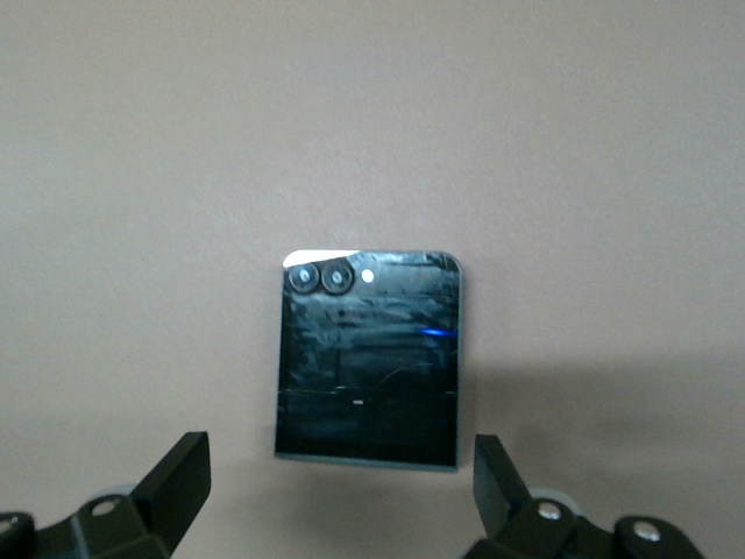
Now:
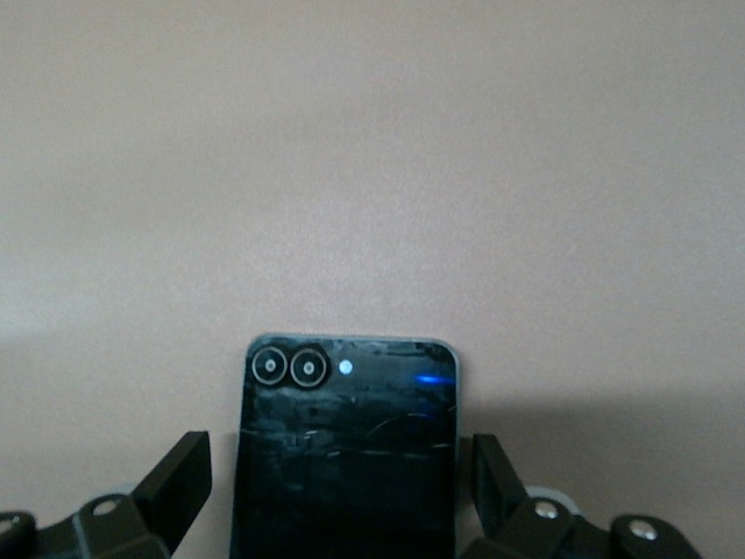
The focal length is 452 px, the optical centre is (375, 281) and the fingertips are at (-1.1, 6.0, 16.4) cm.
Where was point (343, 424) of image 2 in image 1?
[367, 322]
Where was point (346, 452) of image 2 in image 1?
[369, 344]
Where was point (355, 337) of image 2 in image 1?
[375, 251]
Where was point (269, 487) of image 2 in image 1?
[306, 374]
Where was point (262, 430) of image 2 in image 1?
[299, 329]
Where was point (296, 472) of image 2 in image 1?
[328, 362]
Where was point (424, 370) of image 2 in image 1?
[433, 278]
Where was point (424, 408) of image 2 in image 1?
[433, 308]
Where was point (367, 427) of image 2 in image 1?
[386, 324]
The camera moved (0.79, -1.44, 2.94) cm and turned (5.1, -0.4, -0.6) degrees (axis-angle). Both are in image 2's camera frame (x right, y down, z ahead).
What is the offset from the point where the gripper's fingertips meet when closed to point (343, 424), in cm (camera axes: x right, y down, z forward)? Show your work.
Same point in image 1: (367, 322)
Lens distortion: small
Without the rotation = (367, 322) rotated by (-5.1, 0.4, 0.6) degrees = (369, 363)
Disparity in y = 363 - 424 = -61 px
Pixels from centre = 363 - 281 = 82 px
Depth = (focal length * move down - pixels from centre * move ahead) / disparity = (452 * (-1.44) - 82 * 2.94) / (-61) = (-650.88 - 241.08) / (-61) = -891.96 / (-61) = 14.6 cm
Right of the camera = (x - centre x) * depth / focal length = (343 - 375) * 14.6 / 452 = -1.0 cm
Down from the camera = (y - centre y) * depth / focal length = (424 - 281) * 14.6 / 452 = 4.6 cm
Offset = (right, down, depth) - fingertips = (-1.0, 4.6, 14.6) - (-1.1, 6.0, 16.4) = (0.1, -1.4, -1.8) cm
Would the fingertips close on that exact spot? maybe
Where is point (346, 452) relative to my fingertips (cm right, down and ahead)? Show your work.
Same point in image 1: (369, 344)
Lens distortion: small
Without the rotation = (369, 344) rotated by (-5.1, 0.4, 0.6) degrees = (371, 386)
Disparity in y = 386 - 452 = -66 px
Pixels from centre = 386 - 281 = 105 px
Depth = (focal length * move down - pixels from centre * move ahead) / disparity = (452 * (-1.44) - 105 * 2.94) / (-66) = (-650.88 - 308.7) / (-66) = -959.58 / (-66) = 14.5 cm
Right of the camera = (x - centre x) * depth / focal length = (346 - 375) * 14.5 / 452 = -0.9 cm
Down from the camera = (y - centre y) * depth / focal length = (452 - 281) * 14.5 / 452 = 5.5 cm
Offset = (right, down, depth) - fingertips = (-0.9, 5.5, 14.5) - (-1.1, 6.0, 16.4) = (0.2, -0.5, -1.9) cm
Would the fingertips close on that exact spot? yes
